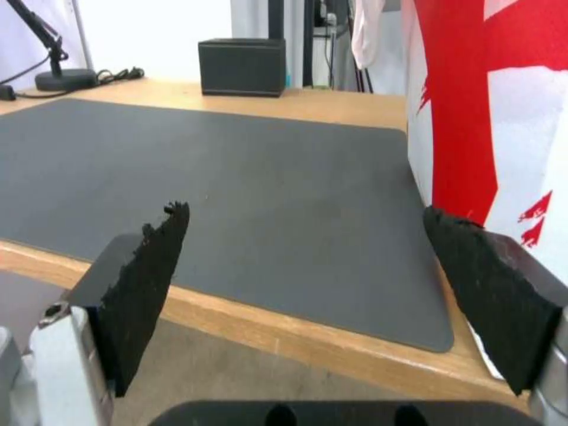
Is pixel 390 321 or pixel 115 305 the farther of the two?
pixel 390 321

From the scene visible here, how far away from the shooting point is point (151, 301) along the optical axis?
0.10 meters

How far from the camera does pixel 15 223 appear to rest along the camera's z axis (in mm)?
344

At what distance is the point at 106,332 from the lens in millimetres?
76

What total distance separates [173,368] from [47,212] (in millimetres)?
970

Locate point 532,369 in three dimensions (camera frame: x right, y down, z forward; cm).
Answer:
(6.8, 3.2, 7.9)

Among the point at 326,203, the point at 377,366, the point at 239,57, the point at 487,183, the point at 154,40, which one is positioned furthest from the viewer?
the point at 154,40

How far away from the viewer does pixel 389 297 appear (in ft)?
0.86

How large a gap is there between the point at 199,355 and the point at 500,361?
1.28 m

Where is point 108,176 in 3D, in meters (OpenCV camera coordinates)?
(-0.257, -0.042, 0.424)

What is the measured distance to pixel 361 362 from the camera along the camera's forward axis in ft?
0.77

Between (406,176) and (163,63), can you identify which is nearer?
(406,176)

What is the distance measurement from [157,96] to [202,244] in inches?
22.52

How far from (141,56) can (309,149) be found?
2.487 ft

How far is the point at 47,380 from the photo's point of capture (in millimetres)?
64

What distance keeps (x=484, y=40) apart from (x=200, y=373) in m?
1.23

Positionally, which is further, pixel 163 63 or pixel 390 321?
pixel 163 63

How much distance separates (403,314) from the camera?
0.814 ft

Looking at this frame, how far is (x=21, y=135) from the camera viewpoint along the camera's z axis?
21.08 inches

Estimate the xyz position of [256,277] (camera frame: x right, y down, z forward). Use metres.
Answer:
(-0.027, 0.045, 0.281)

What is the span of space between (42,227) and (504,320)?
428 mm

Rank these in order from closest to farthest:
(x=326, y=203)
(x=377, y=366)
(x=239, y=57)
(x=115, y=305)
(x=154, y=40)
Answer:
(x=115, y=305)
(x=377, y=366)
(x=326, y=203)
(x=239, y=57)
(x=154, y=40)

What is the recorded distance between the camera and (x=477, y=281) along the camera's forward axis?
98mm
